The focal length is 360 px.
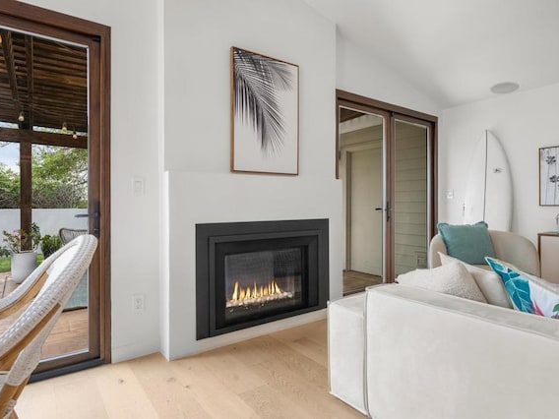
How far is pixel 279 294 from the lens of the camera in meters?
3.03

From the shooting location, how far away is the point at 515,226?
410 cm

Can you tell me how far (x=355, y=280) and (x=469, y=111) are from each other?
103 inches

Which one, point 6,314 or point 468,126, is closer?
point 6,314

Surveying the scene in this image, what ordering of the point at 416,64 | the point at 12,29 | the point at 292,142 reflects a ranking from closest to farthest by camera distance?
the point at 12,29
the point at 292,142
the point at 416,64

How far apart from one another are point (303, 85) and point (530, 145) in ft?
9.05

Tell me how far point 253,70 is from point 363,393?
2.35m

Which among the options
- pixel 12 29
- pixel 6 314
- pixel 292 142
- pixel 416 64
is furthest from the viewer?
pixel 416 64

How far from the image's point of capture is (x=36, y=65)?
2266 millimetres

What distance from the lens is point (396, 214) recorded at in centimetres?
421

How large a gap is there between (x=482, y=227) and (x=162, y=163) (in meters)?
2.71

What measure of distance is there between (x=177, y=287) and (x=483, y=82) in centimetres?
381

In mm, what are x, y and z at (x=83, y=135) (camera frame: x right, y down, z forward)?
(-1272, -482, 2391)

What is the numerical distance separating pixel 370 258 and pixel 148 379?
2.72m

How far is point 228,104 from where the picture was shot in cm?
274

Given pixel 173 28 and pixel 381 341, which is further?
pixel 173 28

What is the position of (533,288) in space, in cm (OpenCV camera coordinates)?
(89, 28, 122)

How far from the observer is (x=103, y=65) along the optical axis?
2.37 metres

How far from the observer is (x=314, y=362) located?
2.34 m

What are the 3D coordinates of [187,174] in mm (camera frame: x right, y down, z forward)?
(-618, -235, 2455)

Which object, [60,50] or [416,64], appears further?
[416,64]

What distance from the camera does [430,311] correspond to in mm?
1323

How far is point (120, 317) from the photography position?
2442 millimetres
